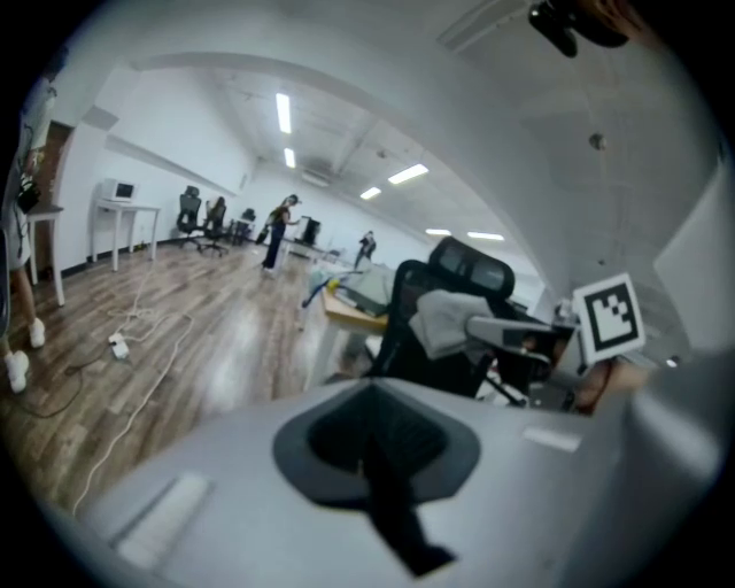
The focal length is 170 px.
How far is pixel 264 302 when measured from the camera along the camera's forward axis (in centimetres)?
194.9

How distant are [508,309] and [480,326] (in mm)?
564

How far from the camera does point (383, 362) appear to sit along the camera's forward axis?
57.8cm

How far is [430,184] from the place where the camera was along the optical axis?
360.0cm

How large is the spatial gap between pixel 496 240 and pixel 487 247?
0.531 metres

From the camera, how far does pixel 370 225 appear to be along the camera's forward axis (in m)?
5.313

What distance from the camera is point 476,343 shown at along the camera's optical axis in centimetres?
20.1

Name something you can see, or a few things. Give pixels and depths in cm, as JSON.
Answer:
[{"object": "chair", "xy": [402, 326], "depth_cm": 58.7}]

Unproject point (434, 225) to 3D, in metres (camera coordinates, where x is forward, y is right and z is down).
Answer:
(5.238, 2.214, -2.260)

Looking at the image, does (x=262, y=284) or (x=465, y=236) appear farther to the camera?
(x=465, y=236)

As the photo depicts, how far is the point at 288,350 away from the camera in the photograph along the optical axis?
1341 mm

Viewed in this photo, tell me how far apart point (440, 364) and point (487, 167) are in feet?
6.551

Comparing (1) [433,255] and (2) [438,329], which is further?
(1) [433,255]

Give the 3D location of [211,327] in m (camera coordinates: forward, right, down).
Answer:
(1.148, -1.303, 0.282)

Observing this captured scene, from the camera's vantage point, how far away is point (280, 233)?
2.774 m

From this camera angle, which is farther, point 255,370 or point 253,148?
point 253,148

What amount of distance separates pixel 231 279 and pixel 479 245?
6.205 metres

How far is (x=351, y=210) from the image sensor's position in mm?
5224
